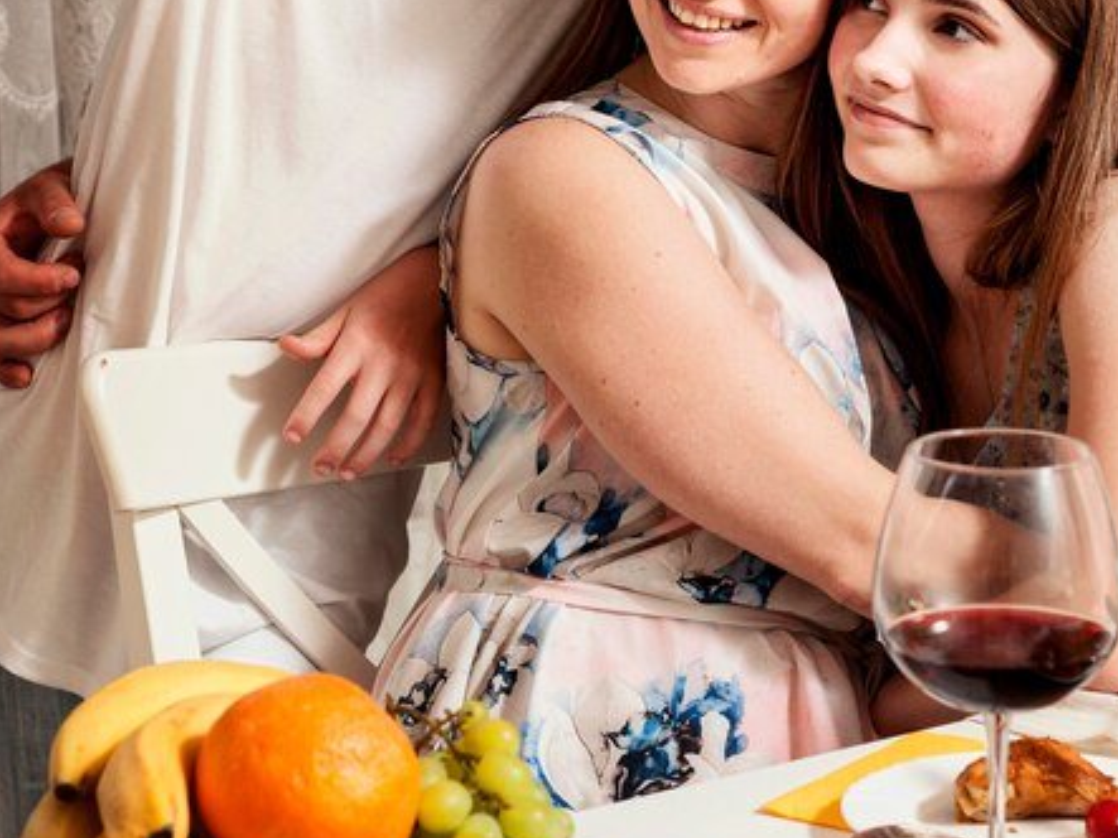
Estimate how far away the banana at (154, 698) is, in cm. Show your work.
Edges: (51, 786), (264, 665)
Actual size ~ 9.8 cm
Size in pixels = sqrt((264 - 51)**2 + (786 - 665)**2) = 245 px
Focal length ~ 2270 px
Depth = focal length * actual size / size in pixels = 2270 * 9.8 / 245 = 90.8 cm
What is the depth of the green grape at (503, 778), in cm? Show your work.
Edges: (472, 781), (537, 782)
Actual size ~ 2.6 cm
Size in pixels = sqrt((537 - 472)**2 + (782 - 781)**2) = 65 px
Depth = focal length * actual size / size in pixels = 2270 * 2.6 / 65 = 90.8 cm
